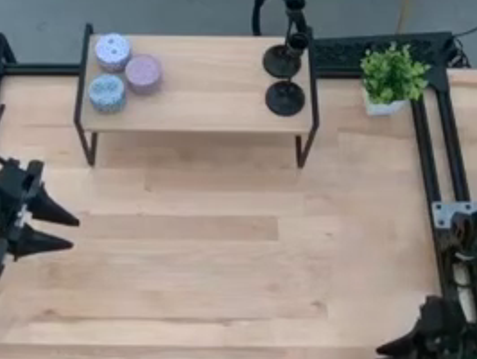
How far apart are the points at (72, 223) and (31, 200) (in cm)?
6.7
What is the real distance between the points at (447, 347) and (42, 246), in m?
0.543
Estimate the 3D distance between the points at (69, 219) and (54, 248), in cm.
4.9
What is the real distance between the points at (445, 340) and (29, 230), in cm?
55.2
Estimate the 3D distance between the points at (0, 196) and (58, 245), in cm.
10.6
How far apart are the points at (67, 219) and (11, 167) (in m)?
0.120
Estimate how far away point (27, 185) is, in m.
0.828
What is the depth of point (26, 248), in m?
0.780
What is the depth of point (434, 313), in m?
0.746
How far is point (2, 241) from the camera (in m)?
0.727
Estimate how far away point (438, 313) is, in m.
0.741
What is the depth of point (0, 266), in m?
0.716
